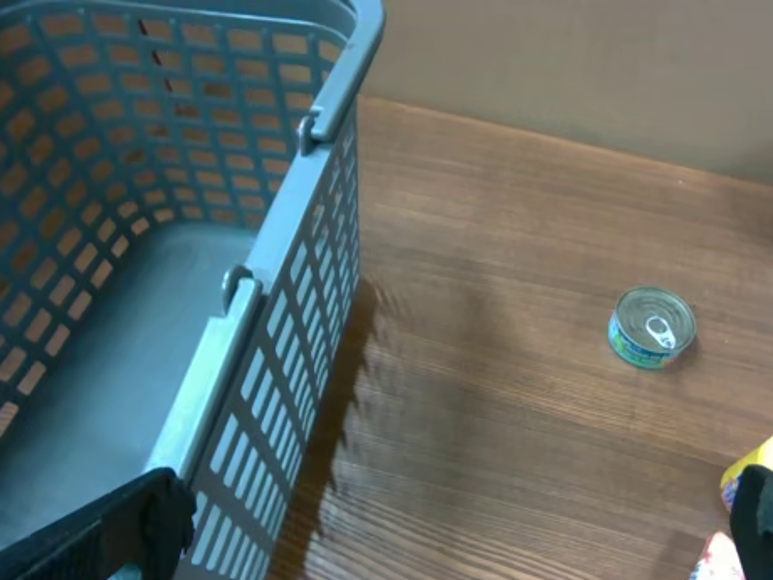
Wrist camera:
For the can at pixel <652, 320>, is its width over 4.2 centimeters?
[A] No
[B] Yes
[B]
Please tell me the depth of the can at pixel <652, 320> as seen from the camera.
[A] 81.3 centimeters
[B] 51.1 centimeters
[B]
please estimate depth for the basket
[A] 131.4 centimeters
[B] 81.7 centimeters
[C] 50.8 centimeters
[C]
